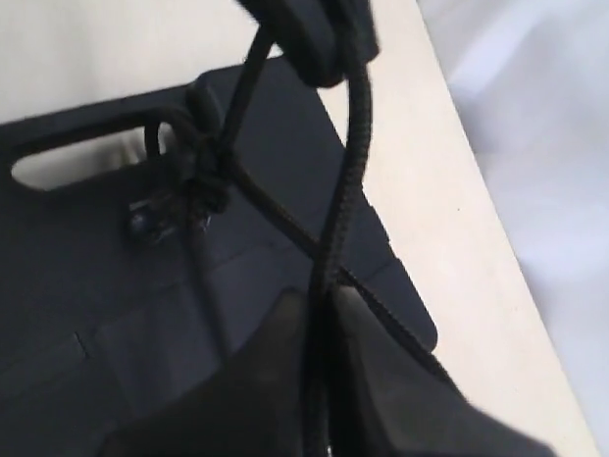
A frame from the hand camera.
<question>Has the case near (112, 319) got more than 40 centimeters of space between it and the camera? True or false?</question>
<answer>False.</answer>
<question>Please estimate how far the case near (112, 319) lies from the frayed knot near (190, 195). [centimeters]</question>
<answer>Close to 7.0 centimeters.</answer>
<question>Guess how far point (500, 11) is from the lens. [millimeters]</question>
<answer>Approximately 462 millimeters.</answer>
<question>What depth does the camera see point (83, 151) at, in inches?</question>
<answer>11.2 inches or so.</answer>
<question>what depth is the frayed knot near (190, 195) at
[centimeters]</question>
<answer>Depth: 24.8 centimeters.</answer>
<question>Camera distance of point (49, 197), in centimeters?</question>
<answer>I'd say 21.6 centimeters.</answer>
